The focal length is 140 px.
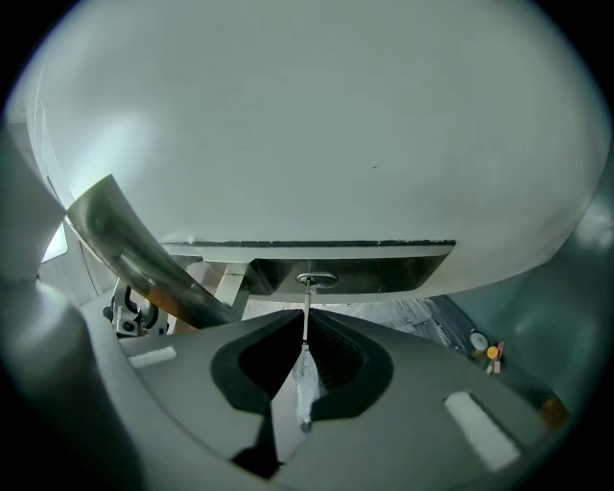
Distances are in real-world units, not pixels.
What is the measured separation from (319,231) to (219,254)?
8.9 cm

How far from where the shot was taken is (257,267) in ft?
0.387

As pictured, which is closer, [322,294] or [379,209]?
[379,209]

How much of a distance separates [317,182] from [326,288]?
0.350ft

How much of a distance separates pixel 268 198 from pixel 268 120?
4.5cm

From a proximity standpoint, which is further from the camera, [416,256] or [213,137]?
[416,256]

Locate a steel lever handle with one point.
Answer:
[133, 250]

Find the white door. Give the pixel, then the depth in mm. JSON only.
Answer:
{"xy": [307, 124], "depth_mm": 57}

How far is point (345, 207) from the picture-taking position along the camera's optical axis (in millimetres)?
88

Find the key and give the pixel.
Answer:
(304,383)

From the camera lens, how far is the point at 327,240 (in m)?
0.108

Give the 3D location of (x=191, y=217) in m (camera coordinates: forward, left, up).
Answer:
(0.102, 0.097, 0.022)

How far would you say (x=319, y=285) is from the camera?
142 millimetres

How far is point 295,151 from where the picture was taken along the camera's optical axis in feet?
0.217

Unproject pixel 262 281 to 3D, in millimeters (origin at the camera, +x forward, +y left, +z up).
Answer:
(130, 42, -36)

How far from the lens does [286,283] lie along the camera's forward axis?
13.9 centimetres

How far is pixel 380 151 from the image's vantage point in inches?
2.43

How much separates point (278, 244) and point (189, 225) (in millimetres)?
85

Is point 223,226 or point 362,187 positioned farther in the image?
point 223,226

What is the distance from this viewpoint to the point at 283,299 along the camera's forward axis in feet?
0.552

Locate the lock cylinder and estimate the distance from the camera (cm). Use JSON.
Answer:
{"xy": [317, 278], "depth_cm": 13.2}
